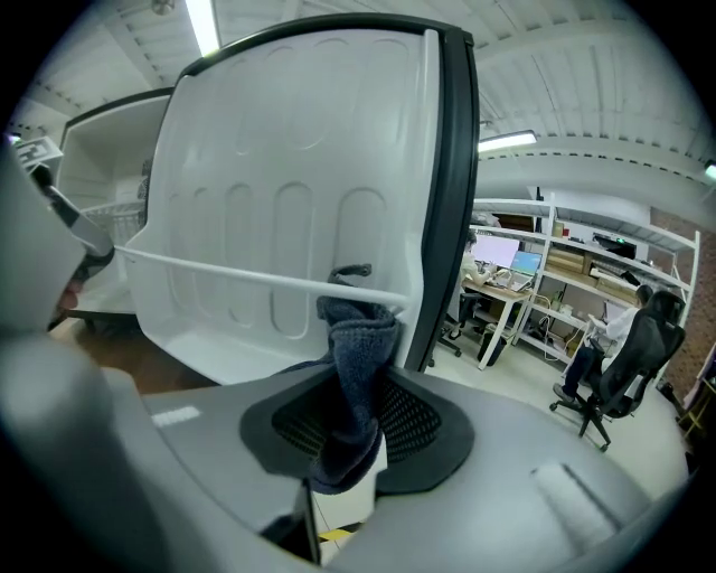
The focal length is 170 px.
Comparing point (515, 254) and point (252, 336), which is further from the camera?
point (515, 254)

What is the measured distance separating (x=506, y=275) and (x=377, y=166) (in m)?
1.977

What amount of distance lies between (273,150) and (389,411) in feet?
0.708

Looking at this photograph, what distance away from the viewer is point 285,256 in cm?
13.9

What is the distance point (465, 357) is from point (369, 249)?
6.537 feet

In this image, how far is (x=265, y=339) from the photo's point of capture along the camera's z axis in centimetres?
16.4

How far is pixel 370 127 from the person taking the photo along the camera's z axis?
103mm

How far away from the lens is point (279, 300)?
151 mm

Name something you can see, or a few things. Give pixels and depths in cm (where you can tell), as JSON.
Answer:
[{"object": "cloth", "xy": [356, 368], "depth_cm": 9.1}, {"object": "thin white rail", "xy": [246, 275]}]

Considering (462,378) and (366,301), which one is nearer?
(366,301)

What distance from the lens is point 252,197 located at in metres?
0.127

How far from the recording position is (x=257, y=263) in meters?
0.143

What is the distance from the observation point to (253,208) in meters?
0.130

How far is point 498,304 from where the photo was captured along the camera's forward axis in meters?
2.009

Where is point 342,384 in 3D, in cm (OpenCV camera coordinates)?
(-1.1, 6.0, 9.2)

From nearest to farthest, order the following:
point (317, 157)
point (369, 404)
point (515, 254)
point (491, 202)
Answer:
point (369, 404), point (317, 157), point (515, 254), point (491, 202)

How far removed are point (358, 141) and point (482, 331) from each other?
2566mm

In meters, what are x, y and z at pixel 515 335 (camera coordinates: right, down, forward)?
(1.973, 0.662, 1.670)
